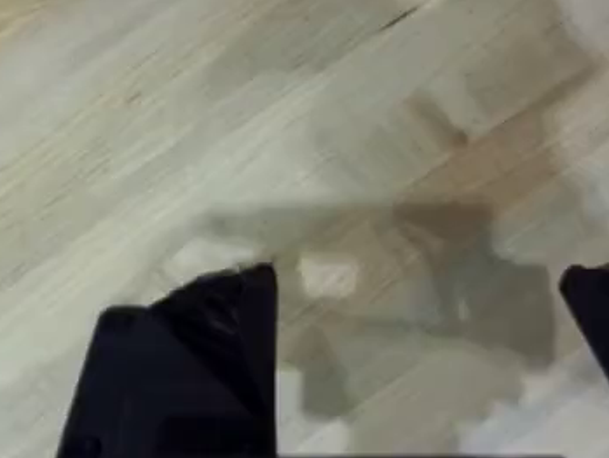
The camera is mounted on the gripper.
Estimate the camera's range to pixel (84, 177). Answer in centimetres. Reply in plain English.
The depth is 40.0 cm.
Camera distance of pixel (531, 135)? Answer in centimetres. Reply in plain English.
Its depth is about 39.8 cm.
Could you tell me how far apart pixel (309, 104) and pixel (27, 287) really are? Answer in centimetres. Reply in plain English.
Estimated: 21.3 cm.
